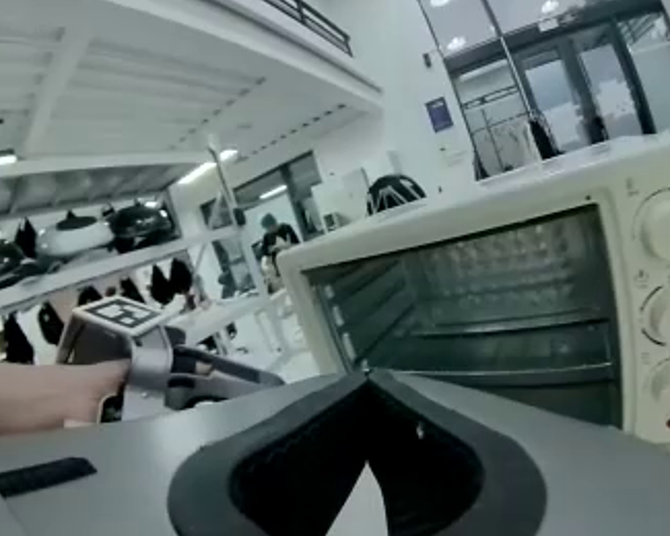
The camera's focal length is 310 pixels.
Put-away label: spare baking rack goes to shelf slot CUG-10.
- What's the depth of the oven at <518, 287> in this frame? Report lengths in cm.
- 43.7 cm
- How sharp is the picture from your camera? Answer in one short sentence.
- The picture is rather soft and blurry, especially in the background.
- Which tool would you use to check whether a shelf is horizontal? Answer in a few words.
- A spirit level
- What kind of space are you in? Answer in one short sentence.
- You are in a bright indoor space with white walls, a high ceiling and large windows.
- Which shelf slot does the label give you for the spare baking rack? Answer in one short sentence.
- The spare baking rack goes to shelf slot CUG-10.
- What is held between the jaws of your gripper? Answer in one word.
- Nothing
